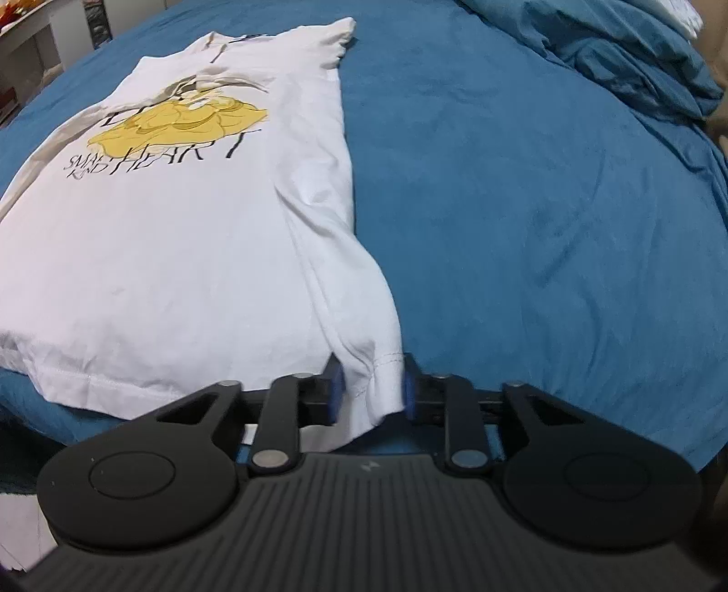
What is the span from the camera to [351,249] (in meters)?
0.161

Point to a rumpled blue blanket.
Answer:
(637, 59)

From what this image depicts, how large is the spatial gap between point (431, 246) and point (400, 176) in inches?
2.40

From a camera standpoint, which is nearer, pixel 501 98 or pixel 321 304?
pixel 321 304

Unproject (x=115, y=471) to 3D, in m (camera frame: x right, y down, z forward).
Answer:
(-0.047, 0.035, 0.043)

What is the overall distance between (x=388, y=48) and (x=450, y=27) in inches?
8.91

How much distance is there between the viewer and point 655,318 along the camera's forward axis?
6.86 inches

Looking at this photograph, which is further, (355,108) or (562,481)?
(355,108)

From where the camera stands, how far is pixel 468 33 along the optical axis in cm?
44.0

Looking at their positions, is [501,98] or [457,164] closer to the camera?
[457,164]

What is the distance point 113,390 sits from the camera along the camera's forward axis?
0.135 m

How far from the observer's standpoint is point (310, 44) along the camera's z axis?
363 millimetres

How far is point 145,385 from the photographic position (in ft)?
0.451

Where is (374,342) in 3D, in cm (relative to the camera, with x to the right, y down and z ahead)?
(0.3, 2.2, 13.5)

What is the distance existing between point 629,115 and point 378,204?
0.403 metres

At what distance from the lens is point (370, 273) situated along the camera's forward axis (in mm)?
153

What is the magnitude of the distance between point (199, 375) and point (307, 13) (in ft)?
2.703

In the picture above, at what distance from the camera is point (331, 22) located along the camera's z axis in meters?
0.513
